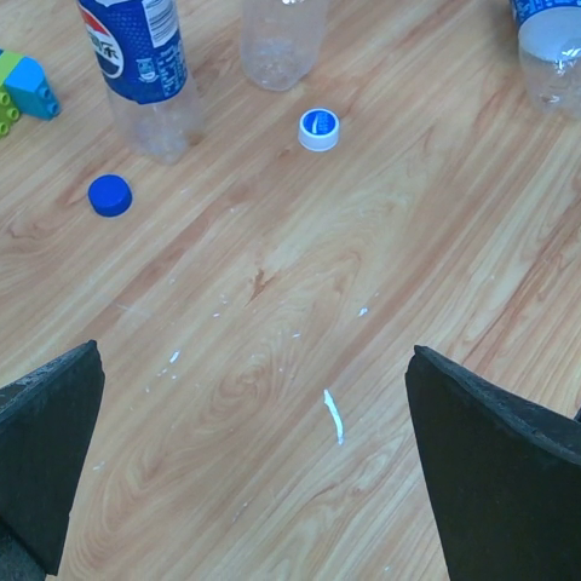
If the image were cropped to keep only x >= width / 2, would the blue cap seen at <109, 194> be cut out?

Yes.

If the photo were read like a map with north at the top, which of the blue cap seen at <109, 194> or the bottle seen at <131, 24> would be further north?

The bottle.

